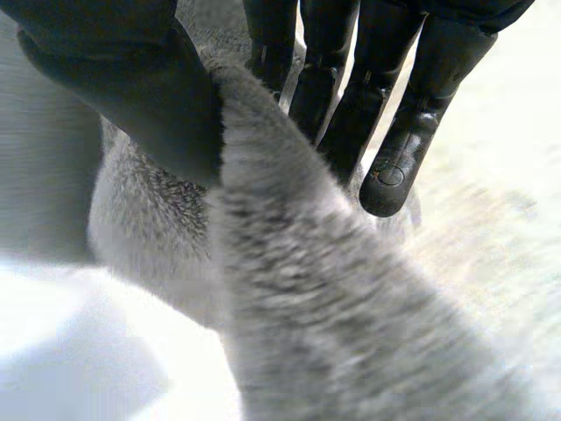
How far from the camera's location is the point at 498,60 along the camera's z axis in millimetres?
592

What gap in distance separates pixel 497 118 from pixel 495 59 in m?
0.108

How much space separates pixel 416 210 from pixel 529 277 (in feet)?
0.643

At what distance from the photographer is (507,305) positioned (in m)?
0.539

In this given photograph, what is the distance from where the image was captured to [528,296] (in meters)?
0.534

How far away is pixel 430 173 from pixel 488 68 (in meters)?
0.210

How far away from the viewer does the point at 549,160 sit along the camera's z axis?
0.555m

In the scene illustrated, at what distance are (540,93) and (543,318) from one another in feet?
1.201

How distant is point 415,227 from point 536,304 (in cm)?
21.2

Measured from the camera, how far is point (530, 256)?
54.1cm

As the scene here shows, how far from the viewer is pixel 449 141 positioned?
1.936ft

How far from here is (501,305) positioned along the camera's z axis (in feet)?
1.773

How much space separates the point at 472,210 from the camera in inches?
22.35

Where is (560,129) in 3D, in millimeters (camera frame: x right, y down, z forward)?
(462, -128, 558)

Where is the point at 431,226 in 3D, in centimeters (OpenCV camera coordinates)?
(25.9, 3.2, 57.8)

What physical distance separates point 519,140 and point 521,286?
238 millimetres

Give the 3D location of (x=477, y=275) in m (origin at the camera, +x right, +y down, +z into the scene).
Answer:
(0.323, 0.110, 0.553)

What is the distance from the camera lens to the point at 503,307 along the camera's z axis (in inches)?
21.23
